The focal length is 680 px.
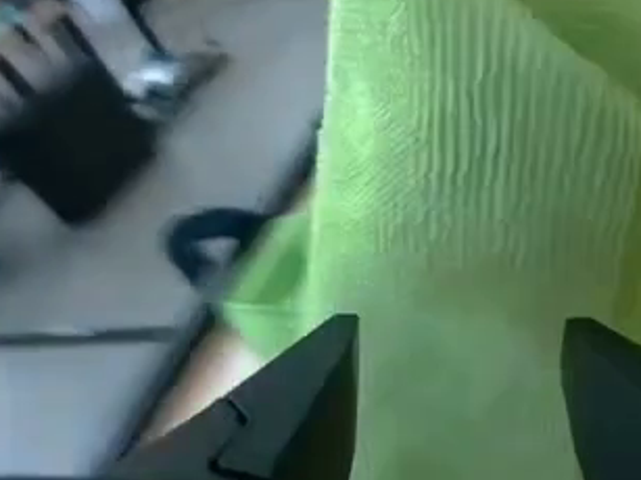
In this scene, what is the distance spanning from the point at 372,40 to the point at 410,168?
0.024 metres

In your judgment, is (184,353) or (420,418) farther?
(184,353)

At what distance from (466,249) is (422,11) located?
0.043 m

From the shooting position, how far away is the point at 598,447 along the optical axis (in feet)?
0.284

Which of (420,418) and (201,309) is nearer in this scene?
(420,418)

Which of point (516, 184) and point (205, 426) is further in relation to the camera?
point (516, 184)

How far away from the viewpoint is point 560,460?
12.9 centimetres

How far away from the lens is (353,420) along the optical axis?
0.316 ft

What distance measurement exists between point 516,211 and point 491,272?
12 mm

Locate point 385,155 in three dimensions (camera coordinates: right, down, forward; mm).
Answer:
(12, -15, 123)

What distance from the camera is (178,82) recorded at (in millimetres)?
3729

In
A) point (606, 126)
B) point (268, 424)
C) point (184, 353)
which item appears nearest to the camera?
point (268, 424)

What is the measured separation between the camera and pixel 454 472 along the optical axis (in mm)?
134

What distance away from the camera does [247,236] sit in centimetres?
56.0

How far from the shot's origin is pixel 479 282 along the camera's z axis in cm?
12.3

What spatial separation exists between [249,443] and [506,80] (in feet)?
0.249

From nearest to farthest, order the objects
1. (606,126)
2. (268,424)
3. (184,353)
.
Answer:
(268,424), (606,126), (184,353)

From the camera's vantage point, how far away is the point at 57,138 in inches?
118.22

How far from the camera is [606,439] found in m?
0.083

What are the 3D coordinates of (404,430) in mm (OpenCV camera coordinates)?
(17, 38, 133)

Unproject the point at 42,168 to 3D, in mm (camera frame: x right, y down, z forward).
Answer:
(-1160, -306, 3039)

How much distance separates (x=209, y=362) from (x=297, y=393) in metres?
0.410

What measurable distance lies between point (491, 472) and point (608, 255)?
0.050 m
